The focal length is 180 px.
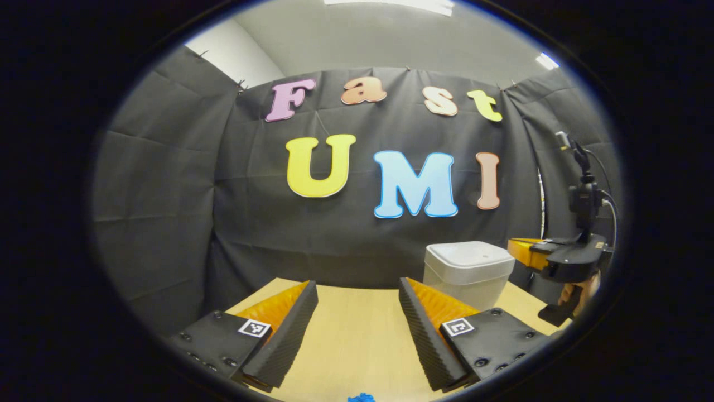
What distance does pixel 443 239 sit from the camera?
67.7cm

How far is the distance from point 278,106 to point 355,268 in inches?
41.55

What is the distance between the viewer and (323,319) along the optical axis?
1.698 feet

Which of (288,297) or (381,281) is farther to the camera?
(381,281)

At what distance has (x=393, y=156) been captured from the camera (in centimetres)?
71.3

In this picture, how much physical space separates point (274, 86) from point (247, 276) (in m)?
1.306

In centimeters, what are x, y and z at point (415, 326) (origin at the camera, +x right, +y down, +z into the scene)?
(3.6, 8.2, 8.0)

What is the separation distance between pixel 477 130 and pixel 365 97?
590mm

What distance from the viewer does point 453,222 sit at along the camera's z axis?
0.672 m

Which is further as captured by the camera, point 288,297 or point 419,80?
point 419,80

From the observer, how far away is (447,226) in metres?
0.674

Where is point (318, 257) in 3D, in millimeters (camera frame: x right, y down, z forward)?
(-173, 265, 785)

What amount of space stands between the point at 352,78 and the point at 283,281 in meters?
1.299

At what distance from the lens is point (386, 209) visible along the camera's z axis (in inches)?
28.41

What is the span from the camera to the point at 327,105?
0.764m

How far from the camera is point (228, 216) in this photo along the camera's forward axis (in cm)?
80.7

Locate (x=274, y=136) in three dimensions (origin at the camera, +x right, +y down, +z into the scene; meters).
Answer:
(-0.416, -0.411, 0.787)

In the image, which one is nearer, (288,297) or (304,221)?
(288,297)

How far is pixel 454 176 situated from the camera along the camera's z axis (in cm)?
67.5

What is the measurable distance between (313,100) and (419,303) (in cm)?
101.2

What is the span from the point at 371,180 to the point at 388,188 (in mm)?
88
